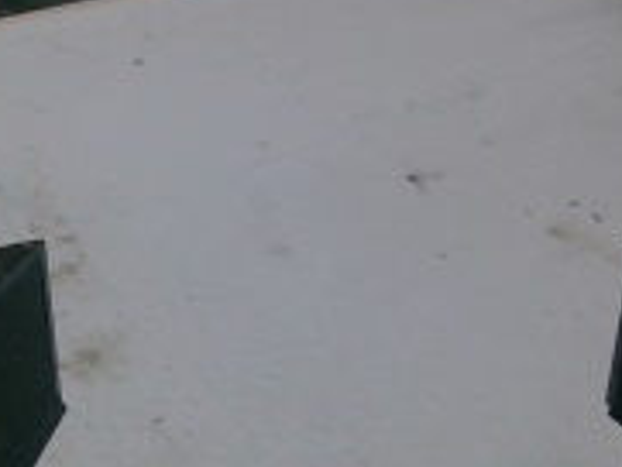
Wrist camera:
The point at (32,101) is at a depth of 0.308 m.
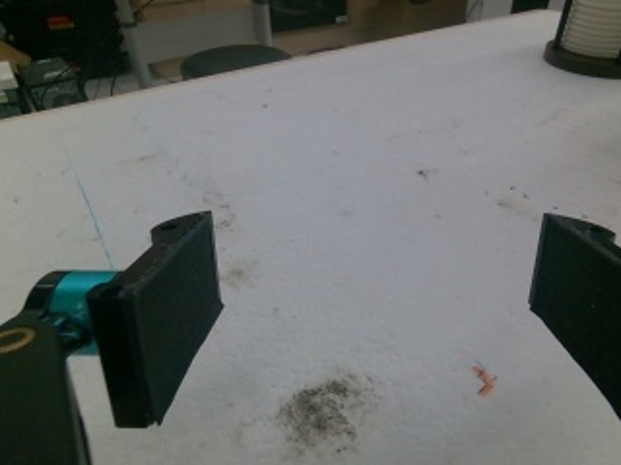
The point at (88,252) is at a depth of 0.206 m.
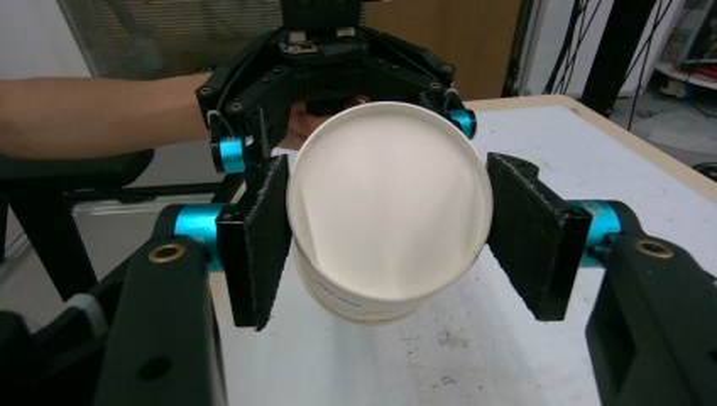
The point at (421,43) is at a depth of 1.651 m.
